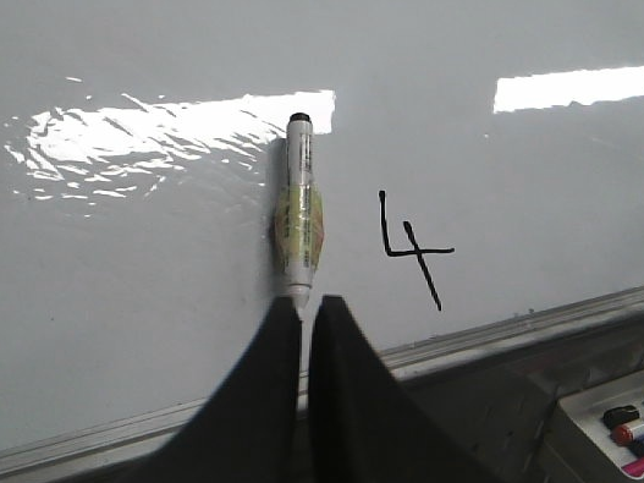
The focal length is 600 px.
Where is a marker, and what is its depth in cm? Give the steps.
Location: (300, 210)
Edges: (275, 215), (322, 215)
Span in the image = 322 − 275 = 47 px
True span ≈ 2.6 cm
Depth = focal length × true span ÷ span in the image = 600 × 2.6 ÷ 47 = 33.2 cm
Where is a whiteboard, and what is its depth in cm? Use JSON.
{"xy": [486, 59], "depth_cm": 46.5}
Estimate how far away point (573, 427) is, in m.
0.524
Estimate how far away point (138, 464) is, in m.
0.272
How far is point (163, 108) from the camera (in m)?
0.341
